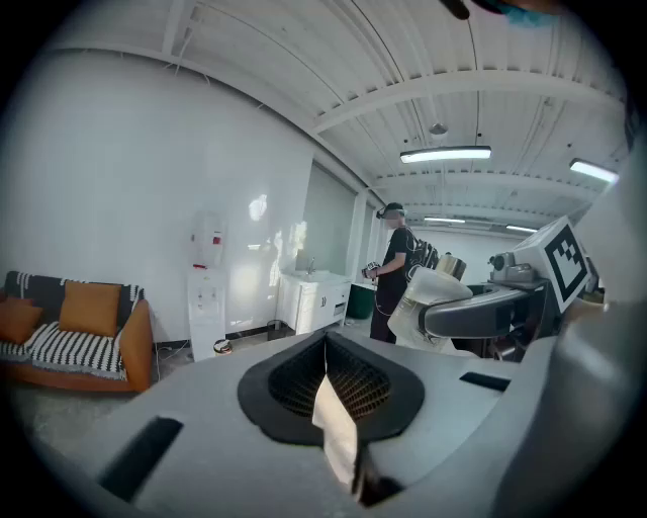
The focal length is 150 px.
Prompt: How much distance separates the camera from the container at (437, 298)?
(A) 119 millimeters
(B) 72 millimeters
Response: (A) 119 millimeters

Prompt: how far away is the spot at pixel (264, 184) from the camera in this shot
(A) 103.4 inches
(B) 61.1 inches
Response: (B) 61.1 inches

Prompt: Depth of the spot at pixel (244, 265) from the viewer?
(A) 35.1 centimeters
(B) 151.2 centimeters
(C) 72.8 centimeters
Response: (B) 151.2 centimeters

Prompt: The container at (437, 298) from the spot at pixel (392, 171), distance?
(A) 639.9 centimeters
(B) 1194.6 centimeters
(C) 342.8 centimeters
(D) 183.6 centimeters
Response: (C) 342.8 centimeters

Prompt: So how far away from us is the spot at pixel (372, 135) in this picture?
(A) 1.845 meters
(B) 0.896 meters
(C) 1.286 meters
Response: (A) 1.845 meters

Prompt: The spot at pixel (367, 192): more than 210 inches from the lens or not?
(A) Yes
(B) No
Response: (B) No

